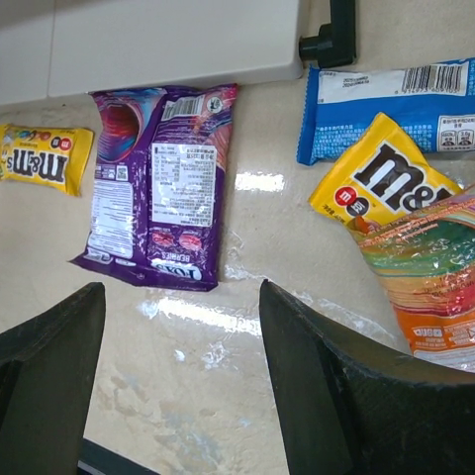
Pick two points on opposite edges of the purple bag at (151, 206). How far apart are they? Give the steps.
Real size ≈ 15.6 cm
Endpoints: (143, 285), (163, 88)
Size in the image = sqrt((163 - 143)^2 + (285 - 88)^2) = 198 px
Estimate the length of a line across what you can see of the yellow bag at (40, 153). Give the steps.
Real size ≈ 5.4 cm
Endpoints: (35, 182), (46, 128)
Size in the image = sqrt((46 - 35)^2 + (182 - 128)^2) = 55 px
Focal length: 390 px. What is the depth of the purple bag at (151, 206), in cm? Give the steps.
Depth = focal length * real size / size in the image = 390 * 15.6 / 198 = 30.7 cm
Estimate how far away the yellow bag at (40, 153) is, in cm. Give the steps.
Depth = focal length * real size / size in the image = 390 * 5.4 / 55 = 38.3 cm
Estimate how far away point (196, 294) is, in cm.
31.2
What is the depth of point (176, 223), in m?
0.30
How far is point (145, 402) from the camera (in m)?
0.34
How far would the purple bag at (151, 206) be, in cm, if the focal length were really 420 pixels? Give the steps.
Depth = focal length * real size / size in the image = 420 * 15.6 / 198 = 33.1 cm
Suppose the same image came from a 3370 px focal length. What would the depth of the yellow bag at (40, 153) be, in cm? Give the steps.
Depth = focal length * real size / size in the image = 3370 * 5.4 / 55 = 330.9 cm
